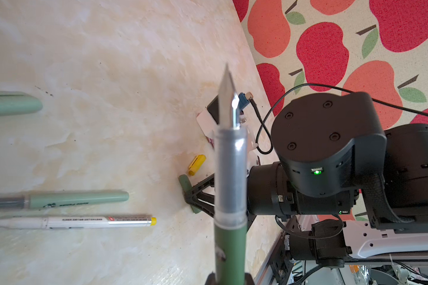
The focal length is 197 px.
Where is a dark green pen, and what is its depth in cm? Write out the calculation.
Pixel: (230, 247)
Opposite edges: (214, 206), (246, 206)
Apparent span = 246 − 214 = 32 px
Real span ≈ 1.1 cm
Depth = focal length × real span / apparent span = 197 × 1.1 / 32 = 6.8 cm
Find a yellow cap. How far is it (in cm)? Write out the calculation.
Pixel: (198, 164)
Opposite edges: (188, 174), (203, 154)
Apparent span = √((203 − 188)² + (174 − 154)²) = 25 px
Real span ≈ 4.1 cm
Depth = focal length × real span / apparent span = 197 × 4.1 / 25 = 32.3 cm
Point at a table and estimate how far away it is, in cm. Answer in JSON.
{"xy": [88, 74], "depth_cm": 23.0}
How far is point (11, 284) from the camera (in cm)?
14.7
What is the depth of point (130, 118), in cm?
25.6
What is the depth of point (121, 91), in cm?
25.6
